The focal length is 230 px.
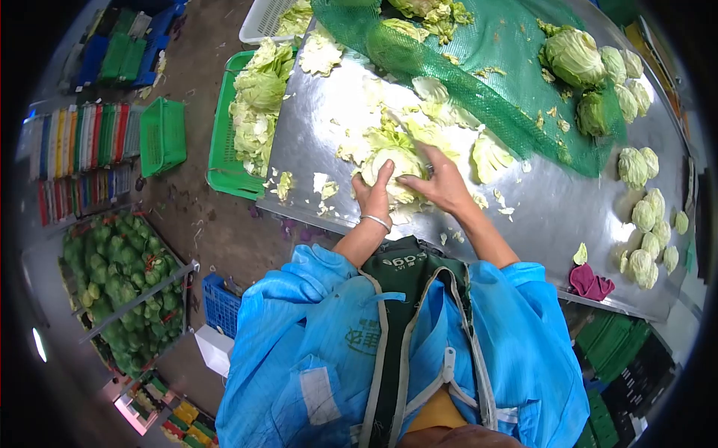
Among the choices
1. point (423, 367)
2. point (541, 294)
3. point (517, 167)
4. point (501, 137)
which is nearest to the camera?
point (423, 367)

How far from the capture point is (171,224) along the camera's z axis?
5.005ft

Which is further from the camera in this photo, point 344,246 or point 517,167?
point 517,167

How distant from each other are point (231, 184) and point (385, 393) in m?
0.914

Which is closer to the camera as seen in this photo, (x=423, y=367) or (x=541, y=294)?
(x=423, y=367)

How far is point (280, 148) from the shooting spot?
0.516m

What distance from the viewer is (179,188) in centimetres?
139.7

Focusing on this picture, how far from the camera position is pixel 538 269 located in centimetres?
27.8

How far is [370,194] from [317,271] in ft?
0.517

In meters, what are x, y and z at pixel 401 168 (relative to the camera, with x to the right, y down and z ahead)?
(0.068, -0.097, 0.378)

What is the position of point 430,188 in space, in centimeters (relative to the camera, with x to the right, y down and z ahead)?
(10.9, -5.8, 34.8)

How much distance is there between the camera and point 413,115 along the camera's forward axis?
0.448 meters

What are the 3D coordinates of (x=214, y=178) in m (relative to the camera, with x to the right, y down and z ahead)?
(-0.591, -0.192, 0.778)

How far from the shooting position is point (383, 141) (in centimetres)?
44.3

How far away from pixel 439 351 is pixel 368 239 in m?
0.230

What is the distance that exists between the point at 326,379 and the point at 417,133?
0.452 m

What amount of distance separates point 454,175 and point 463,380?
0.285m

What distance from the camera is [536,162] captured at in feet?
1.378

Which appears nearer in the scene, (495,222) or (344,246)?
(344,246)

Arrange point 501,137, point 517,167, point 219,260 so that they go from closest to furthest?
point 501,137 → point 517,167 → point 219,260

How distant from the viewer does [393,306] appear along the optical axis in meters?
0.236

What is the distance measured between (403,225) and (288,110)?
389 mm

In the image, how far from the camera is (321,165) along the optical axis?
520 millimetres
